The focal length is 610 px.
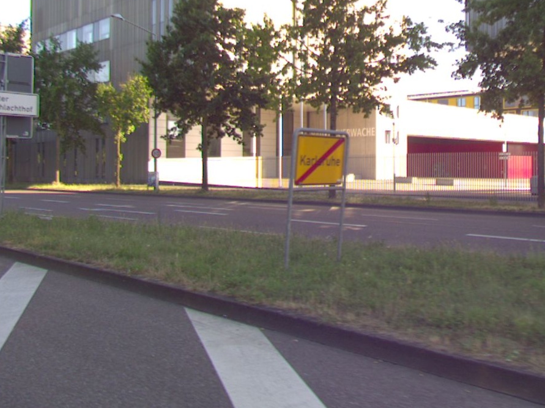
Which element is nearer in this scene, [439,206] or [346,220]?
[346,220]

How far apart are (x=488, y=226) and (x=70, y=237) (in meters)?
9.54

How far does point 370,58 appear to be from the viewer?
2545cm

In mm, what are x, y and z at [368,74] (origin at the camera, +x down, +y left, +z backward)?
(-5637, -4309, -26824)

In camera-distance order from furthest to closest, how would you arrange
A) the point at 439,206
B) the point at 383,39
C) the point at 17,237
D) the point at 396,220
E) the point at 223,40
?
the point at 223,40, the point at 383,39, the point at 439,206, the point at 396,220, the point at 17,237

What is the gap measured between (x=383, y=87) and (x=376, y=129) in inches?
1248

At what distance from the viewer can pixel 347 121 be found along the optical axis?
60009 mm

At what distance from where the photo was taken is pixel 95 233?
12754 mm

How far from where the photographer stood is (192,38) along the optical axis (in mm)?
32852

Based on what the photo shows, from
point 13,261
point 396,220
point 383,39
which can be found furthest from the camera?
point 383,39

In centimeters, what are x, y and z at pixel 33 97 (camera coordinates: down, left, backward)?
(-257, 574, -1590)

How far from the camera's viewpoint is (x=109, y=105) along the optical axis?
42.7 meters

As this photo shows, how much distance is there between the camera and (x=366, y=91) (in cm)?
2778

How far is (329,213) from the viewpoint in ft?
69.2

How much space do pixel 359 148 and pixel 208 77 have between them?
27978 mm

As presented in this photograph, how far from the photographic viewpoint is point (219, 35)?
1286 inches

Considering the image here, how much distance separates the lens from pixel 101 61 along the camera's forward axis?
5962 centimetres

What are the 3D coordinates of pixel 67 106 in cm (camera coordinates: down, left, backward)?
(-696, 1456, -4677)

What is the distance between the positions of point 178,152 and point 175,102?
806 inches

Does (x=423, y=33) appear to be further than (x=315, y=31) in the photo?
No

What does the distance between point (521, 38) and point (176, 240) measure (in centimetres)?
1332

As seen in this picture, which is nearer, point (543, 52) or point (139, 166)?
point (543, 52)

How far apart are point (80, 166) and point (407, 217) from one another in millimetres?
50269
